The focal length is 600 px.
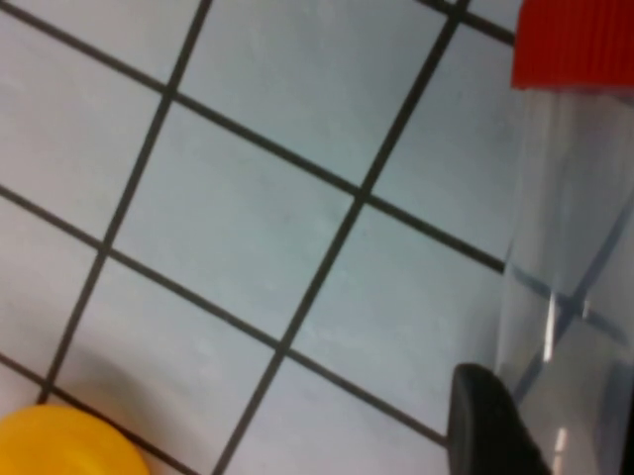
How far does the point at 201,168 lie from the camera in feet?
0.488

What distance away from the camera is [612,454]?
0.372 ft

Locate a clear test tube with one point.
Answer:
[570,248]

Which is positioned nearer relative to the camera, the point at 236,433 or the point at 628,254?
the point at 628,254

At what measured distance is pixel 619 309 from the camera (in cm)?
13.5

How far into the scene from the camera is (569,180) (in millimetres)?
134

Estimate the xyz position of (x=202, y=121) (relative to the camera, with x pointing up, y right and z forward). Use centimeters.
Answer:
(3.0, -2.6, 14.7)

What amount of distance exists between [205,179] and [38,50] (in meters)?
0.054

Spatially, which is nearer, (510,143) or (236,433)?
(510,143)

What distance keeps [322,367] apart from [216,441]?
36 millimetres

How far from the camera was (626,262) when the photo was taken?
0.441ft

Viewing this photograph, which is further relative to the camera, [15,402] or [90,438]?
[15,402]

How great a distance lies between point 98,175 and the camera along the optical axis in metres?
0.154

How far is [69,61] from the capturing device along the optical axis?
151 mm

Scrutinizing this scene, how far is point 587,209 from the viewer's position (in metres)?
0.134

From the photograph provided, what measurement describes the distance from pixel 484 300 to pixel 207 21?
0.093 m

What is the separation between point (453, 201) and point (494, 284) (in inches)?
0.86

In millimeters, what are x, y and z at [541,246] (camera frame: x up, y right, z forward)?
(0, 53, 137)
